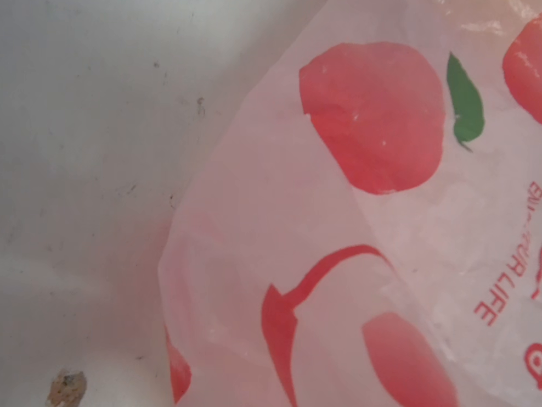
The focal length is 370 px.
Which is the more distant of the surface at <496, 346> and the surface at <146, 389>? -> Farther: the surface at <496, 346>
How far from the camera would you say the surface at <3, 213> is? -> 92 millimetres from the camera.
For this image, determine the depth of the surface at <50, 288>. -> Looks like 97 millimetres.
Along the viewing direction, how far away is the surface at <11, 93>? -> Estimated at 95 millimetres.
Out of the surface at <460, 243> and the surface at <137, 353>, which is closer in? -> the surface at <137, 353>
